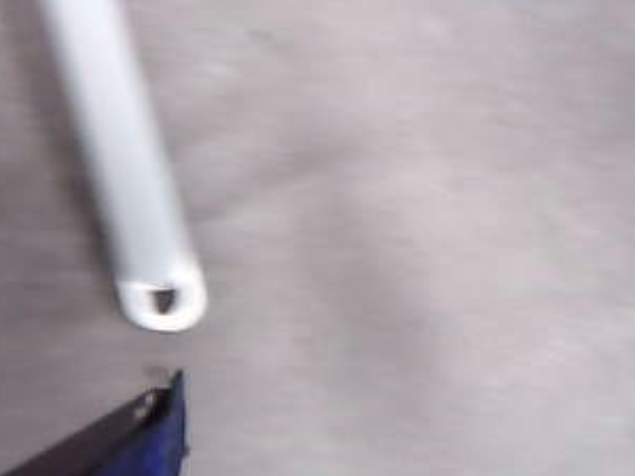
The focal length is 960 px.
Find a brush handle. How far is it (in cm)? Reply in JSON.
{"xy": [159, 278], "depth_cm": 28.8}
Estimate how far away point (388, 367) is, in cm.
30.4
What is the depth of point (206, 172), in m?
0.31
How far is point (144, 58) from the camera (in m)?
0.32
